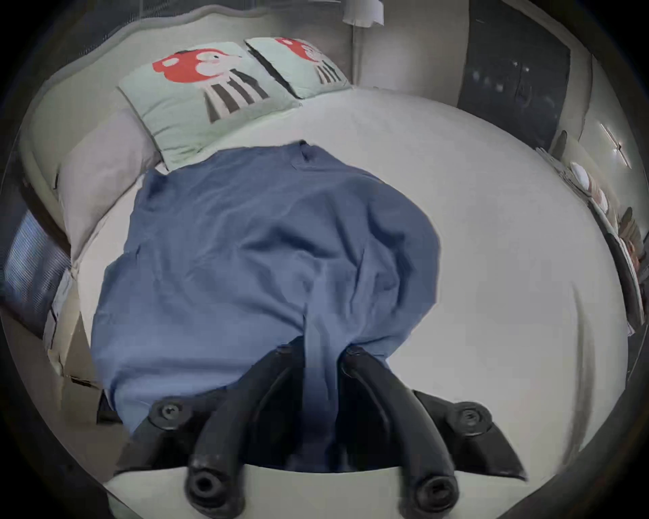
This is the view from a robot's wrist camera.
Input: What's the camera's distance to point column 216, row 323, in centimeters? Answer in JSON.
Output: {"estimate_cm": 12.2}
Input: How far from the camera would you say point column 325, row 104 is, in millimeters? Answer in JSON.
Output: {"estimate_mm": 459}
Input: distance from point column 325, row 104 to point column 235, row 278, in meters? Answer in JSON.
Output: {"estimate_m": 0.584}
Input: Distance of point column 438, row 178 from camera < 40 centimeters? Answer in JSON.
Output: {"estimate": true}
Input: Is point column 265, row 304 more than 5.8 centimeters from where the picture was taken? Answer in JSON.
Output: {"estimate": true}
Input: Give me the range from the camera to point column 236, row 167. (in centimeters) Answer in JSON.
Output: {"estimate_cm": 23.2}
